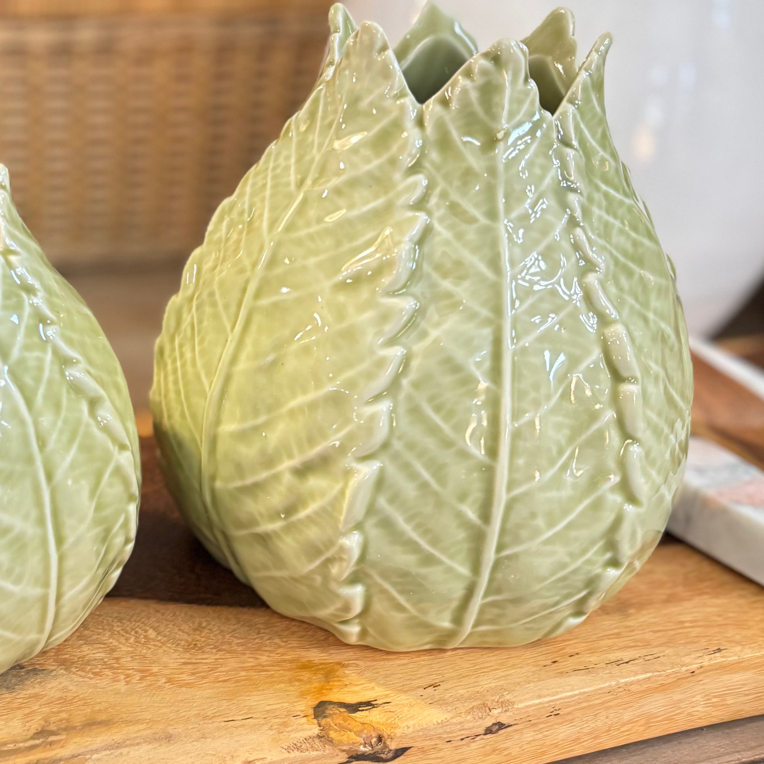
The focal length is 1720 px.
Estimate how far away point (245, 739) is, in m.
0.53
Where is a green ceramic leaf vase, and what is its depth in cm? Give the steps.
Pixel: (432, 347)
Endpoints: (395, 646), (466, 33)
Apparent span = √((466 − 395)² + (646 − 33)²) = 617 px
Physical span ≈ 19.0 cm
Distance from the camera = focal length × physical span ÷ apparent span = 1720 × 19.0 ÷ 617 = 53.0 cm
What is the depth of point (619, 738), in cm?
57.4
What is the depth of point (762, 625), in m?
0.59
